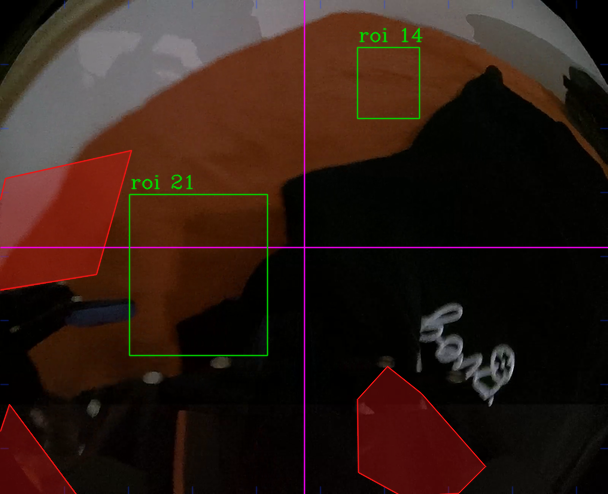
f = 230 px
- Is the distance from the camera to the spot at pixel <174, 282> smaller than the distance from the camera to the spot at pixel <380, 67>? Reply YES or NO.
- YES
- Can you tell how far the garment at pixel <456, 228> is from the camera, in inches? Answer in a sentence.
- In camera coordinates, the garment at pixel <456, 228> has a depth of 4.6in.
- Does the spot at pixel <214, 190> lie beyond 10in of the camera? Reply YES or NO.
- NO
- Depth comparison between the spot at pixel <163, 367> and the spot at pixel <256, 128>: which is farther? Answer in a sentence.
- Of the two, the spot at pixel <163, 367> and the spot at pixel <256, 128>, the farther is the spot at pixel <256, 128>.
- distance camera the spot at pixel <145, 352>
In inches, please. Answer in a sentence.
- Measured from the camera, the spot at pixel <145, 352> is 5.0in away.
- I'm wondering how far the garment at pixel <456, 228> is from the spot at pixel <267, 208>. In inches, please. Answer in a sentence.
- The real-world distance between the spot at pixel <267, 208> and the garment at pixel <456, 228> is approximately 4.9in.
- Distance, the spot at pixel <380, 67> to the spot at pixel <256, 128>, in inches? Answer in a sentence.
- The distance from the spot at pixel <380, 67> to the spot at pixel <256, 128> is 9.0in.
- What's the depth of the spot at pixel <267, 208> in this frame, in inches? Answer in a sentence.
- From the lens, the spot at pixel <267, 208> is about 6.3in away.
